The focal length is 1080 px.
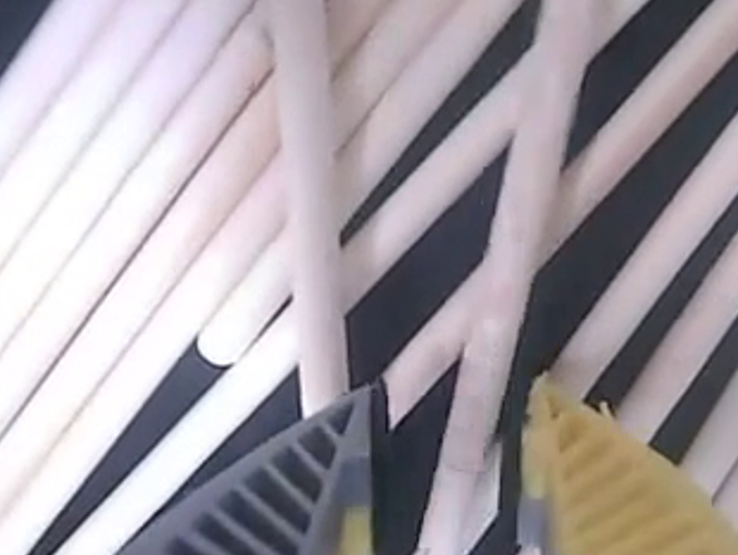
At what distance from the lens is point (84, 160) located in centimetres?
13.7

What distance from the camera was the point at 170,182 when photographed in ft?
0.448

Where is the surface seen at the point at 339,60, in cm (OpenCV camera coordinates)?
(-0.3, -2.6, 13.0)

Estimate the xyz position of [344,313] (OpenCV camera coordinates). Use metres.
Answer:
(-0.003, 0.005, 0.139)

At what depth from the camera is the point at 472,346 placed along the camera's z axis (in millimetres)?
137

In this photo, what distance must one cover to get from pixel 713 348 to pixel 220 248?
6.3 centimetres

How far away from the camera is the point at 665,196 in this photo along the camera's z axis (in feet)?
0.424

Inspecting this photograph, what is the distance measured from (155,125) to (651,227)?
6.2 centimetres

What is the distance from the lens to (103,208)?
13.9 centimetres

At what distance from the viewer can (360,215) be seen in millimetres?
135

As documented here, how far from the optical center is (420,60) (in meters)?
0.129

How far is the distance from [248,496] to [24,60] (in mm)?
61

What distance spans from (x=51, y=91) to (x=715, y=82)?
80mm

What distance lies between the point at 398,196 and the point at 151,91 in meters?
0.032

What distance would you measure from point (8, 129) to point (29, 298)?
0.070 feet

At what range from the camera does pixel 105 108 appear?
0.442 feet

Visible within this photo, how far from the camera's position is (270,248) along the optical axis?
0.138 meters

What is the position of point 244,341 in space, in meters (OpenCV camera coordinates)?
(-0.016, 0.008, 0.142)
